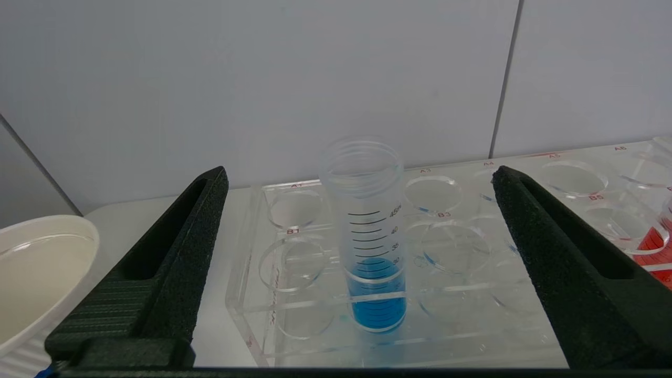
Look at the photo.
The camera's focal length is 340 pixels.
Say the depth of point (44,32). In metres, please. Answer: 0.226 metres.
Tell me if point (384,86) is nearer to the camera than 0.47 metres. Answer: Yep.
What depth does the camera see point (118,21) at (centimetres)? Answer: 22.3 centimetres.
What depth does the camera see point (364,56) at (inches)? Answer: 9.7 inches.
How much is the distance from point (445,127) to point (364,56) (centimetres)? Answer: 9.6 centimetres.
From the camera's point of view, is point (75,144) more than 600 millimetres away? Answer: Nope.
